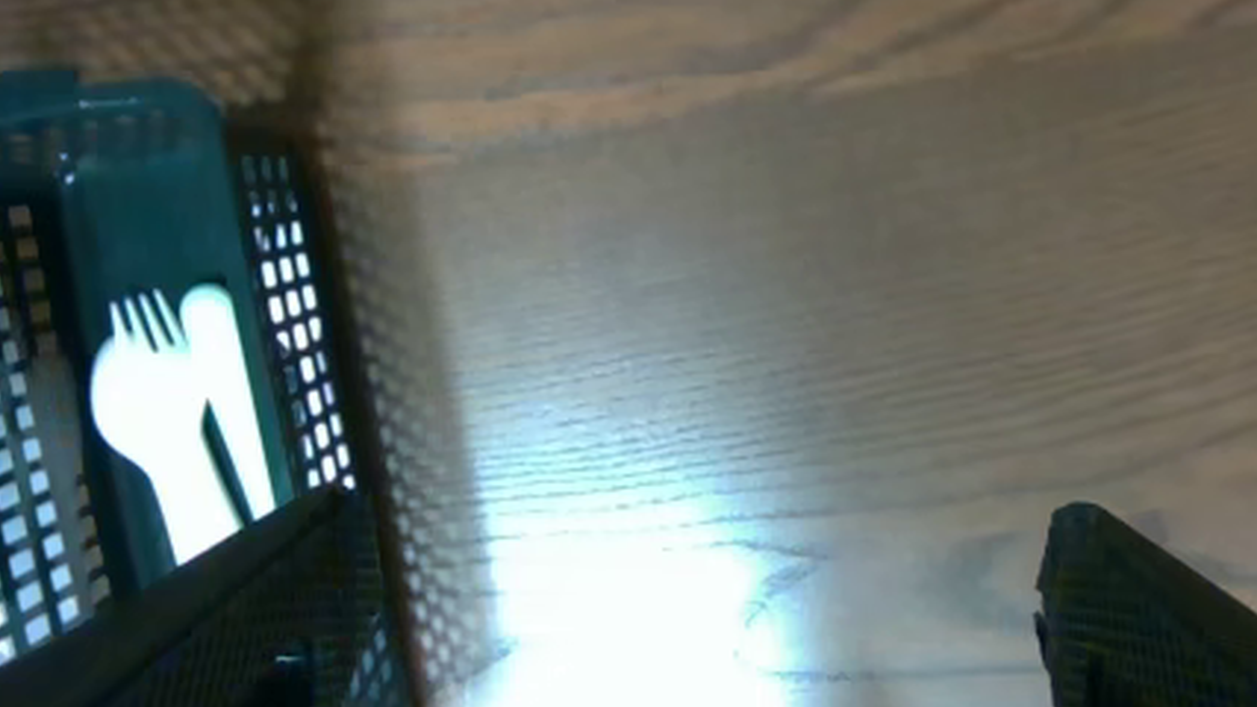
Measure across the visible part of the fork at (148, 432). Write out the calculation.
True span ≈ 3.9 cm
Edge pixels: (112, 445), (204, 414)
Span in the image = √((204 − 112)² + (445 − 414)²) = 97 px
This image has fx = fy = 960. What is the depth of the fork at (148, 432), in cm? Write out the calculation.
Distance = focal length × true span ÷ span in the image = 960 × 3.9 ÷ 97 = 38.6 cm
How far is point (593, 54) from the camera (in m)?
0.37
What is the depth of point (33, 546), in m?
0.34
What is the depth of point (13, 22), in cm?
37.8
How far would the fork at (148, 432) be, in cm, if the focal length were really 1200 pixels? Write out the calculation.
Distance = focal length × true span ÷ span in the image = 1200 × 3.9 ÷ 97 = 48.2 cm
